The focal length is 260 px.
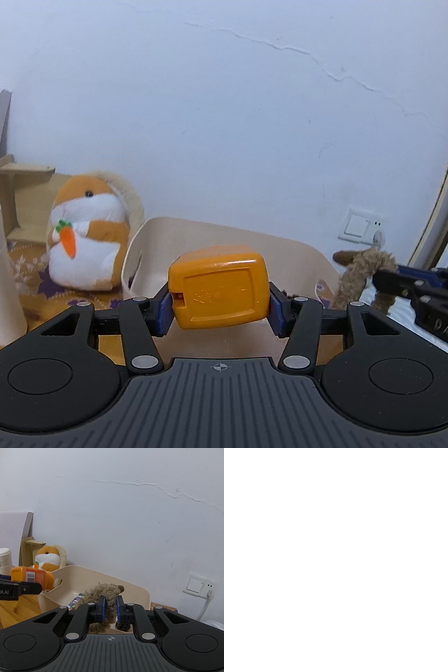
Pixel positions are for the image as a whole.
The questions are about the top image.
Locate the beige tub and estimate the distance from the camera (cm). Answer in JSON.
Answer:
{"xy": [304, 249], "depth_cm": 43.8}

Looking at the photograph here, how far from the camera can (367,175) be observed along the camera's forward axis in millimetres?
553

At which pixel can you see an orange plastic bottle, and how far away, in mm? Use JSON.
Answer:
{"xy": [220, 287], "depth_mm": 121}

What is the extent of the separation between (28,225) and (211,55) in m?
0.486

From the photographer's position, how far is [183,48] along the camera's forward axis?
14.73 inches

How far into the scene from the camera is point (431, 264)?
706 millimetres

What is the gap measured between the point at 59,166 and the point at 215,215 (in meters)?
0.335

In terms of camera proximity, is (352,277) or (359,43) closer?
(352,277)

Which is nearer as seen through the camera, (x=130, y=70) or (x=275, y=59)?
(x=130, y=70)

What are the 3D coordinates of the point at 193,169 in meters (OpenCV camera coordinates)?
(-0.057, -0.103, 0.478)

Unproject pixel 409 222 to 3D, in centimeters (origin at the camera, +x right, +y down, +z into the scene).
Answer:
(58.2, -0.7, 65.4)

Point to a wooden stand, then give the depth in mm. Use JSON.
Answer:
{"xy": [20, 203], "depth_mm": 394}

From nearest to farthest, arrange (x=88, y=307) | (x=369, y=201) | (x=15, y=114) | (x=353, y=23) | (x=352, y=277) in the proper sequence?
(x=88, y=307) → (x=352, y=277) → (x=15, y=114) → (x=353, y=23) → (x=369, y=201)

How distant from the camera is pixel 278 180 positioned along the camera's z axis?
0.520 m

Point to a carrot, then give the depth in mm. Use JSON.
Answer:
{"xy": [68, 239], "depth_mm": 300}

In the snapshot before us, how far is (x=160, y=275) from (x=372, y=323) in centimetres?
38.8

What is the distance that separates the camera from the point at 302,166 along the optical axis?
1.687 feet

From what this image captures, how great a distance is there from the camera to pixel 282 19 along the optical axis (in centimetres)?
37.0

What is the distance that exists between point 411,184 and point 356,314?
28.62 inches

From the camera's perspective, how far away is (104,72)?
36.4 cm

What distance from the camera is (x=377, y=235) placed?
2.060 feet
